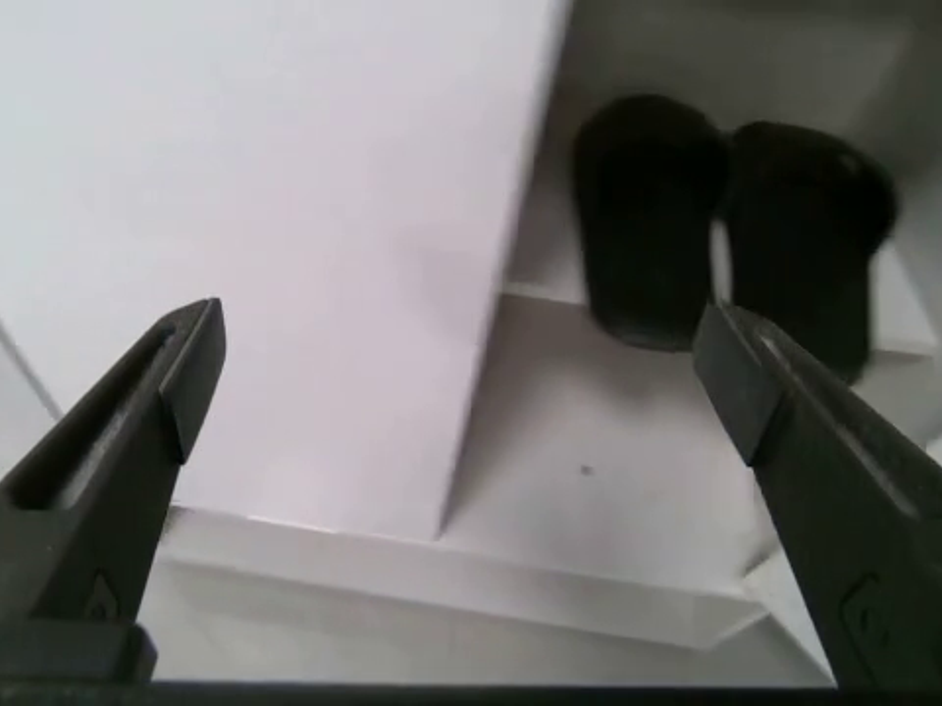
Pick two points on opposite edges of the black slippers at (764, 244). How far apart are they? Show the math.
Actual span ≈ 13.5 cm
Opposite edges: (578, 207), (867, 265)
Apparent span = sqrt((867 - 578)^2 + (265 - 207)^2) = 295 px
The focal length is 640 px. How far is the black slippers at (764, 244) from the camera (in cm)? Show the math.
Distance = focal length * actual span / apparent span = 640 * 13.5 / 295 = 29.3 cm
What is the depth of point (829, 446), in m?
0.088
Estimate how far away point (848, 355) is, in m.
0.278
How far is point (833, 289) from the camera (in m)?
0.290
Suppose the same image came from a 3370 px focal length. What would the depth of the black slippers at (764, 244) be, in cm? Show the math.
Distance = focal length * actual span / apparent span = 3370 * 13.5 / 295 = 154.2 cm
